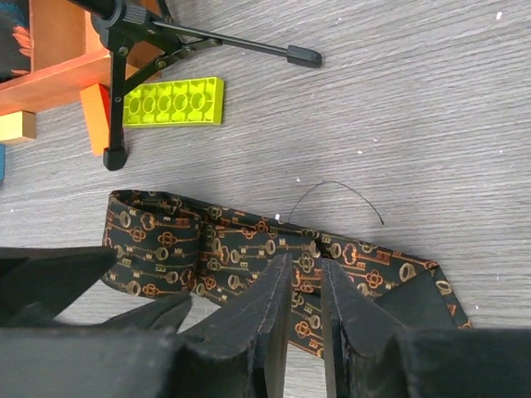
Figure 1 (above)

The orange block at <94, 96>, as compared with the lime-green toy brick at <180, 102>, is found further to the left in the image.
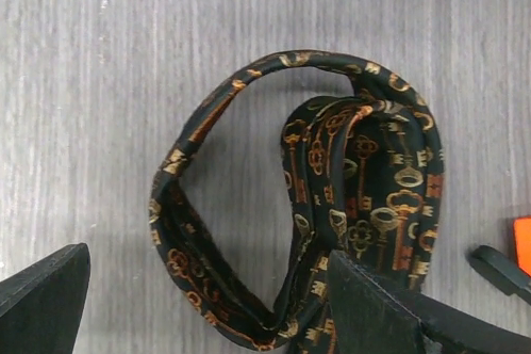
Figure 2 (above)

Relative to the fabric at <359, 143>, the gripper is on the left.
